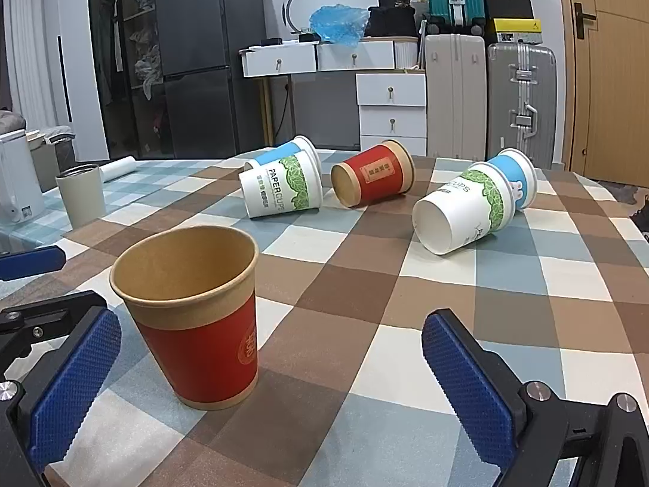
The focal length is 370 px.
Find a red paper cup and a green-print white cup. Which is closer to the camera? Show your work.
Red paper cup: at (186, 282), depth ≈ 20.5 cm
Green-print white cup: at (285, 185), depth ≈ 40.0 cm
Compare the depths: 20.5 < 40.0
Closer to the camera: red paper cup
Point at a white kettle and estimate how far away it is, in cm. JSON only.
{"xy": [10, 172], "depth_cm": 72.0}
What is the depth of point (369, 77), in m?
1.652
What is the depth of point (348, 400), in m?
0.178
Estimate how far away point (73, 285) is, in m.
0.315
